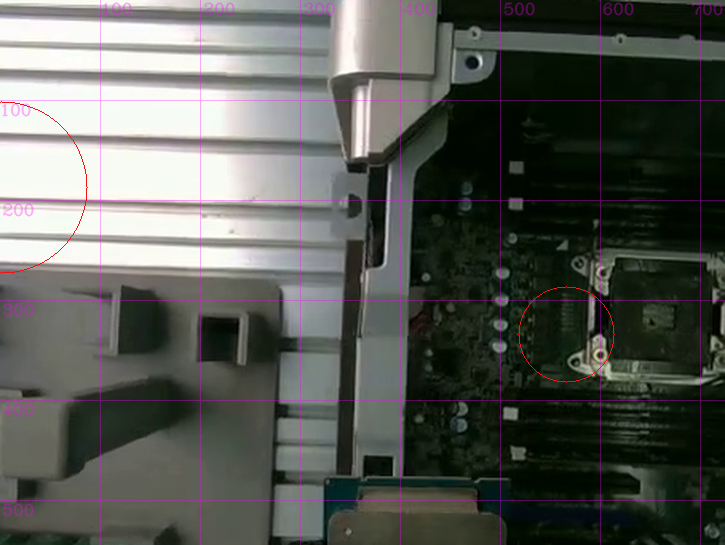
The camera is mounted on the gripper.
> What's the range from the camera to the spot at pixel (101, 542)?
approx. 34.3 cm
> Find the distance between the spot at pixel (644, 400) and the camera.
approx. 35.1 cm
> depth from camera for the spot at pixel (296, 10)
approx. 40.2 cm
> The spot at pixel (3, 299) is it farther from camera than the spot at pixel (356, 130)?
yes
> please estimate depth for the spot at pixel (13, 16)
approx. 40.6 cm
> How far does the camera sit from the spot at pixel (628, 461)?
approx. 34.9 cm
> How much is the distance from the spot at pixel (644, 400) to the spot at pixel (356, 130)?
approx. 23.8 cm
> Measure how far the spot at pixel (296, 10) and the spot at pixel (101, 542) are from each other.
approx. 33.3 cm
